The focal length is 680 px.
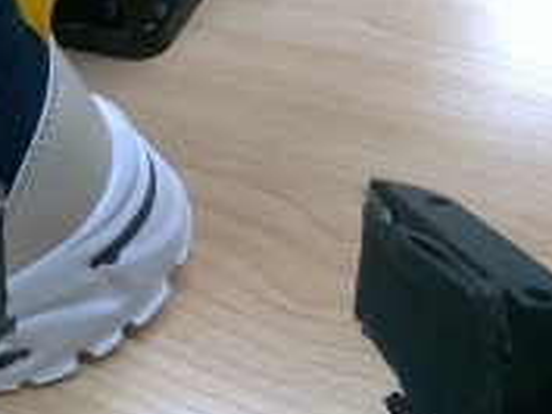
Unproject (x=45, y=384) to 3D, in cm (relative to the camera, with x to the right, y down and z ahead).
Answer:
(-6.2, 4.8, 17.6)

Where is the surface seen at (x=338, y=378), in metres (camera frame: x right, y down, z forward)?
(0.015, 0.043, 0.181)

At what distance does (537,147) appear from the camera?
0.771ft

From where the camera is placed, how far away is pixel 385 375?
0.596 ft

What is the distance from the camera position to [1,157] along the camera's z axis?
13.3cm

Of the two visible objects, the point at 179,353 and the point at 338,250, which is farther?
the point at 338,250

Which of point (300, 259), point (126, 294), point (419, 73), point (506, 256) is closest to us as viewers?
point (506, 256)

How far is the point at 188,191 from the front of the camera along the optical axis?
222 millimetres

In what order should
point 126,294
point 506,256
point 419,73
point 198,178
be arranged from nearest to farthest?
point 506,256, point 126,294, point 198,178, point 419,73

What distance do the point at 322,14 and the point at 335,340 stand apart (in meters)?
0.150

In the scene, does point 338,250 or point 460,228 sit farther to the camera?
point 338,250

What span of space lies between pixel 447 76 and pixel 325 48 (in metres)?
0.045

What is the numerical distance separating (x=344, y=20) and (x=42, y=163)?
0.565 feet

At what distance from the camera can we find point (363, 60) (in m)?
0.265

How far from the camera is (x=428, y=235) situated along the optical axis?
0.092 meters

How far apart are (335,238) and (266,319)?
0.035 m

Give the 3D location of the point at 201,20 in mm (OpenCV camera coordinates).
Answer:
(-32, -80, 286)

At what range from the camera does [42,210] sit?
0.149 metres

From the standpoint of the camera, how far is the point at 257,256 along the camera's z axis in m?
0.206

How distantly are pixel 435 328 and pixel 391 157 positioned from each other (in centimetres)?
14.8

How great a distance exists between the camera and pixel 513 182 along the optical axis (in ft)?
0.738

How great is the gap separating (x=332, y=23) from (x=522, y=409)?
22.2 cm

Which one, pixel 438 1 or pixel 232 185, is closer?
pixel 232 185
